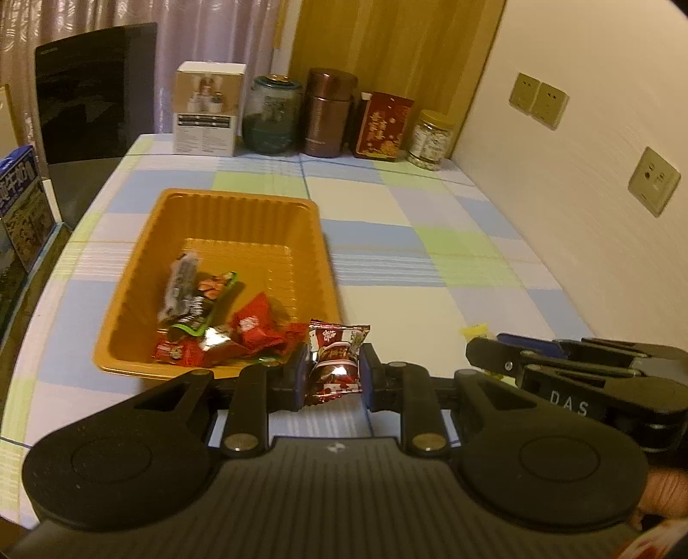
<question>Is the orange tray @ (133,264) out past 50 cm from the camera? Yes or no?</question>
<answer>no</answer>
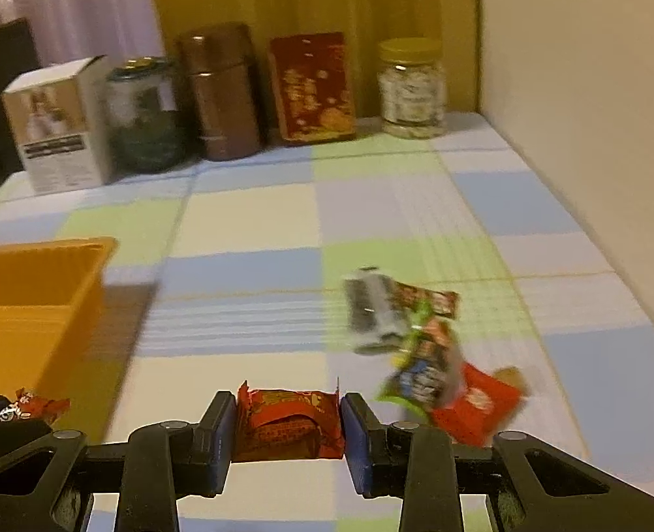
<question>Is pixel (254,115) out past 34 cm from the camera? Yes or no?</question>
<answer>yes</answer>
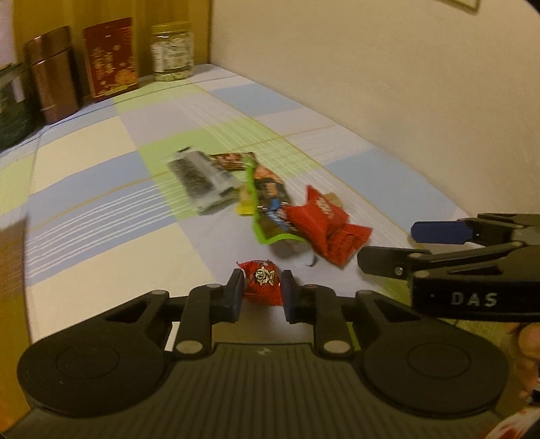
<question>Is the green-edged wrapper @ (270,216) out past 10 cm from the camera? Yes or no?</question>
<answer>yes</answer>
